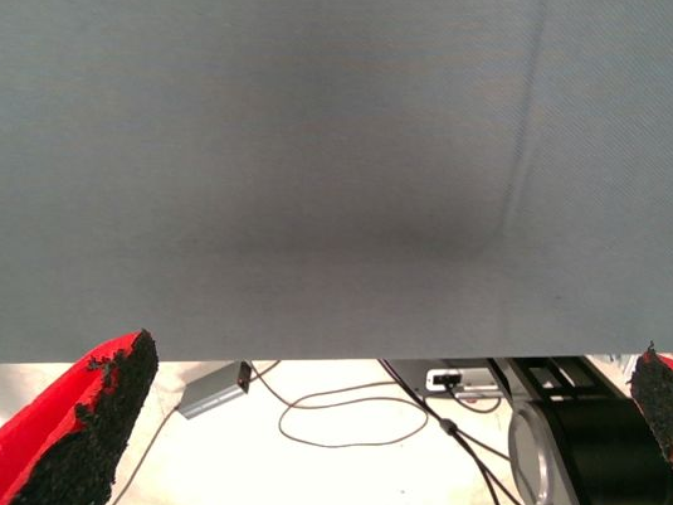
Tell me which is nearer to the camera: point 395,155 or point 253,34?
point 253,34

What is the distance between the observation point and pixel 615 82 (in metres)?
0.172

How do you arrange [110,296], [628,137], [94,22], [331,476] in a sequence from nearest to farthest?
[94,22]
[628,137]
[110,296]
[331,476]

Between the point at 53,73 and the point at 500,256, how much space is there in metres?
0.184

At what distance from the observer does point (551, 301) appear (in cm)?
22.5

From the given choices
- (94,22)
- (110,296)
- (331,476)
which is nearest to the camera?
(94,22)

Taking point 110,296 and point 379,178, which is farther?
point 110,296

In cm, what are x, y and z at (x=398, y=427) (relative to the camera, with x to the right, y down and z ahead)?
(20.4, 57.7, 162.5)

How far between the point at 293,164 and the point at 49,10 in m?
0.093

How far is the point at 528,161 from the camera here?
0.616 feet

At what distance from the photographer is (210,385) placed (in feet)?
4.770

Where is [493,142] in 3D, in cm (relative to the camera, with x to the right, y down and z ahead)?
(6.0, -4.2, 18.4)

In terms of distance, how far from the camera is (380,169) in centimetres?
18.9

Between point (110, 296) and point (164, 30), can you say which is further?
point (110, 296)

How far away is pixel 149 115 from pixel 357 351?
0.139 m

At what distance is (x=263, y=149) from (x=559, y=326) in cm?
16.1

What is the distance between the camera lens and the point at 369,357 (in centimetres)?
24.0

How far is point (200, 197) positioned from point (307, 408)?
1477 mm

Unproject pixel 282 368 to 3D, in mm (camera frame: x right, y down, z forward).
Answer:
(-162, 347, 1488)

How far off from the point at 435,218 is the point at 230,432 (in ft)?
5.264

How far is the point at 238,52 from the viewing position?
0.165 metres

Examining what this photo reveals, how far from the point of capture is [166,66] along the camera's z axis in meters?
0.167

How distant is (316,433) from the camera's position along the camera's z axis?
5.381 ft
